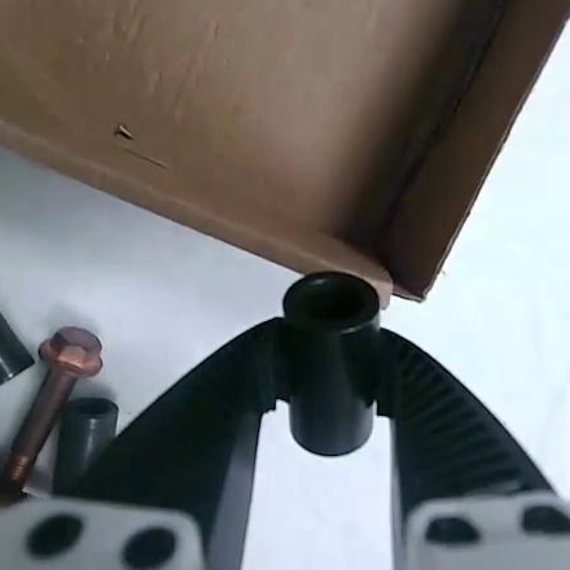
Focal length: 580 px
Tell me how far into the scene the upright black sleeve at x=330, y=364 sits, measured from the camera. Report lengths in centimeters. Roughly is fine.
12
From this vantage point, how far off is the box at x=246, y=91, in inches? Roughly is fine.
7
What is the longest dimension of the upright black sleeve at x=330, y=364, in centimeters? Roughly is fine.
4
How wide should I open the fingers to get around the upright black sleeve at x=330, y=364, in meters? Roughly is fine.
0.02
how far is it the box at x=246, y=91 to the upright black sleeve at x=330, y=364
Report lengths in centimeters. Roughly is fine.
10
